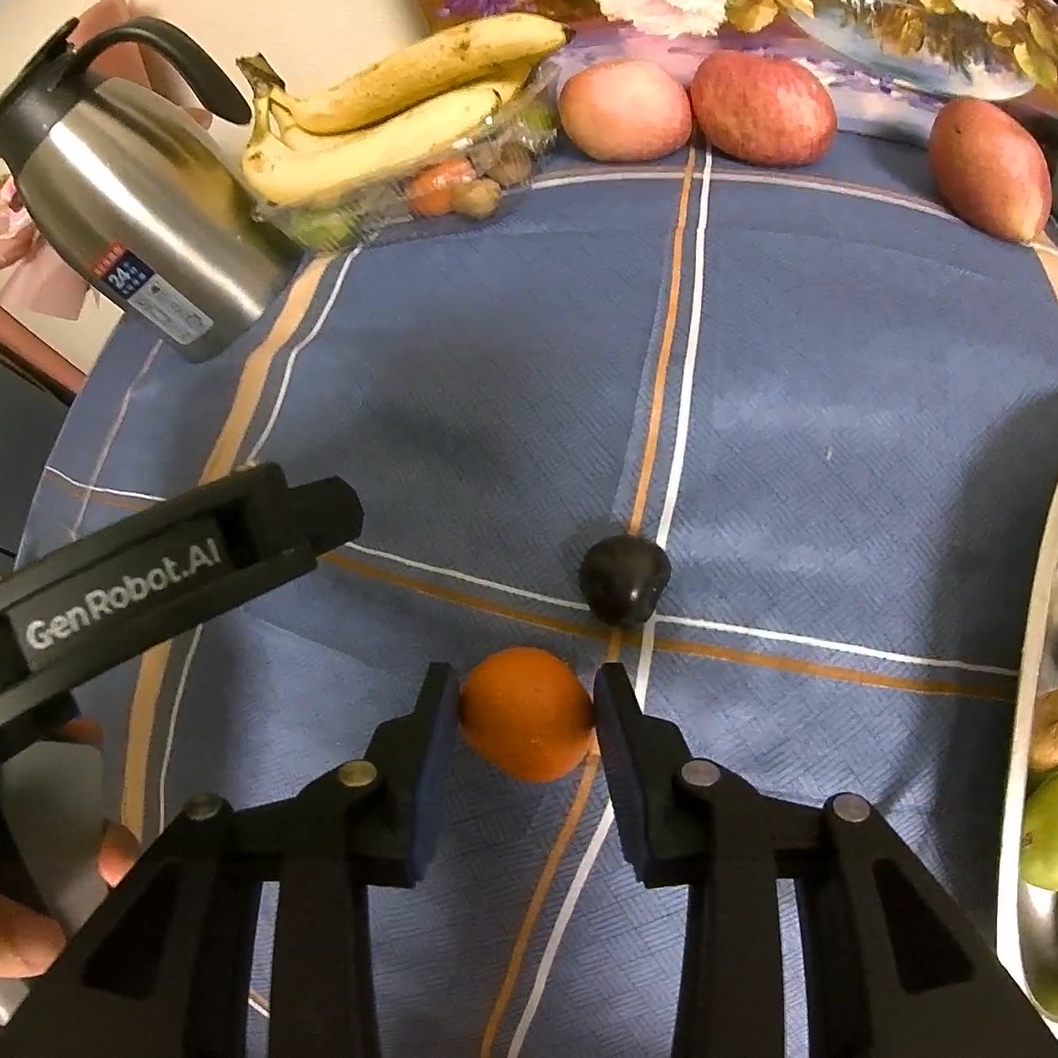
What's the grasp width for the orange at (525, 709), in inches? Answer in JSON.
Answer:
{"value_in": 1.4}
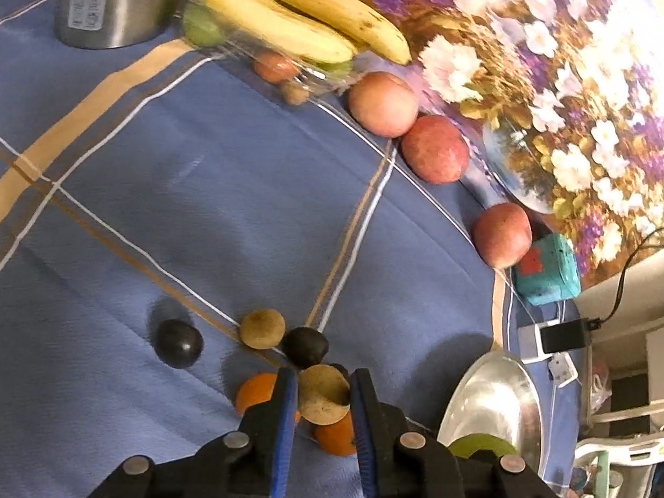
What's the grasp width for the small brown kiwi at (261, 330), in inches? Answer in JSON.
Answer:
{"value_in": 1.0}
